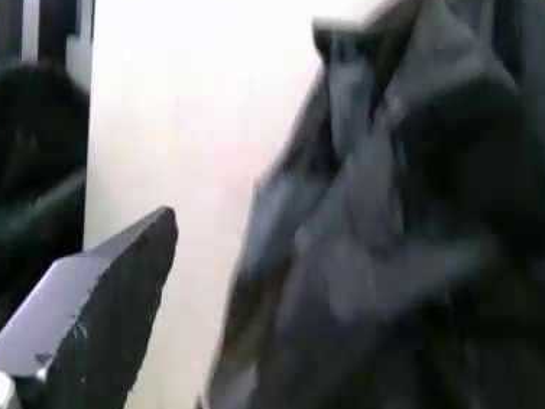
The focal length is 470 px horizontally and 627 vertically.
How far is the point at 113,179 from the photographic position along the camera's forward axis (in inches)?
28.46

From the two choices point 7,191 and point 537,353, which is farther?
point 7,191

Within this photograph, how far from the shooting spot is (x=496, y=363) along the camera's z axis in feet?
0.994

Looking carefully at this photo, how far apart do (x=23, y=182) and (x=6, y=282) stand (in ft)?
0.377

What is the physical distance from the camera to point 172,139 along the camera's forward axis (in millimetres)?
622

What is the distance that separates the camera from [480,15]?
0.309 m

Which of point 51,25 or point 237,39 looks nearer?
point 237,39

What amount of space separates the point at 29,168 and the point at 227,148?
1.249ft

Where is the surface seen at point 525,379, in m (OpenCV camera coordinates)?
(0.169, 0.088, 0.296)

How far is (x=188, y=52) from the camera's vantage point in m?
0.597

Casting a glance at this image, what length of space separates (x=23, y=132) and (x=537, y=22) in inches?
28.68

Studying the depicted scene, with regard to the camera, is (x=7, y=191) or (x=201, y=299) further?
(x=7, y=191)

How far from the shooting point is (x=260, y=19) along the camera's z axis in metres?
0.513

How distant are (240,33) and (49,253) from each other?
443mm

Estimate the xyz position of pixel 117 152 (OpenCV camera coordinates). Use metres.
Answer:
(-0.224, -0.057, 0.711)

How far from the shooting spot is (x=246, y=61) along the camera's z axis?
1.738ft

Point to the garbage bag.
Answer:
(417, 240)

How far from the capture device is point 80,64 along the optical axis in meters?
1.103
